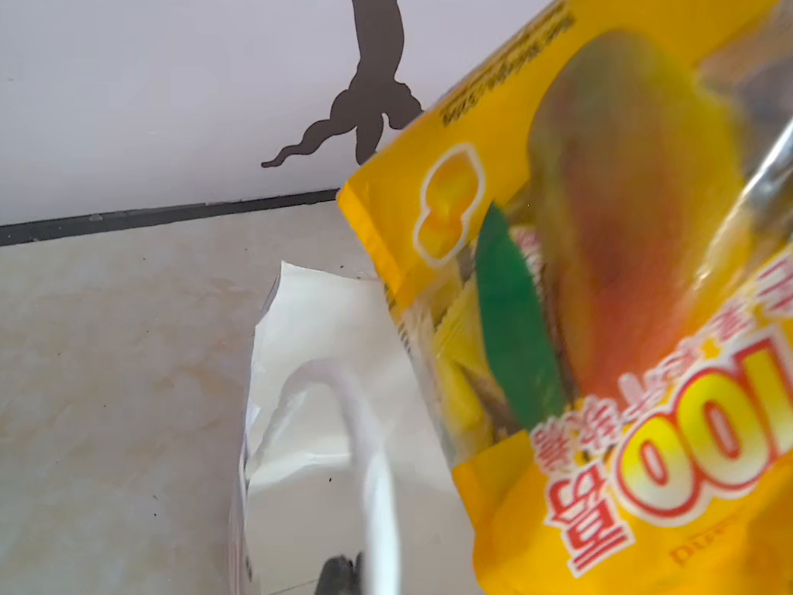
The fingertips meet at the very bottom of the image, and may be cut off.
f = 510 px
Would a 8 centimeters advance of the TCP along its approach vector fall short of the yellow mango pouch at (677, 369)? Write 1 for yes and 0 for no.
0
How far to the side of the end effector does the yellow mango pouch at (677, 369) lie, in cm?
For the yellow mango pouch at (677, 369): 7.6 centimeters right.
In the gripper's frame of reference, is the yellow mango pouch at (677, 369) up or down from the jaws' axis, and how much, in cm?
The TCP, moving up or down in the gripper frame to center on the yellow mango pouch at (677, 369), needs to go 2.3 centimeters up.
